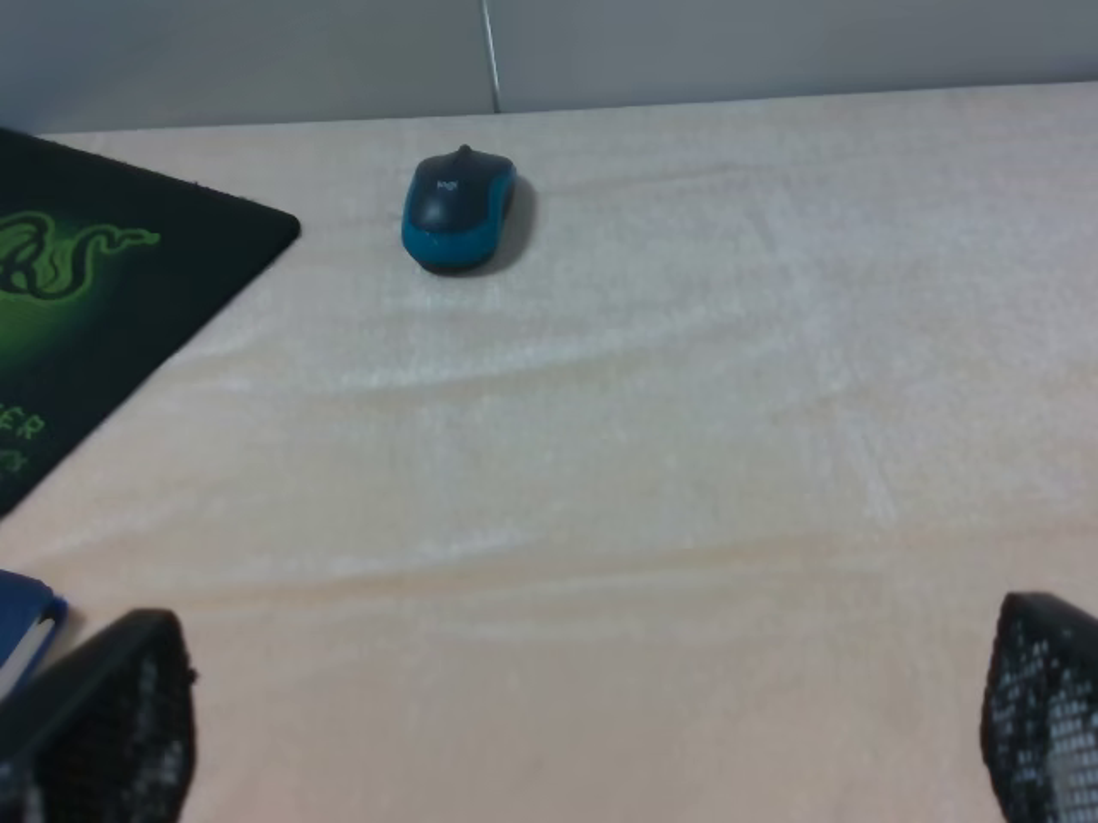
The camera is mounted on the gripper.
the mouse at [464, 189] range from camera (mm) = 552
width across the mouse at [464, 189] (mm) = 54
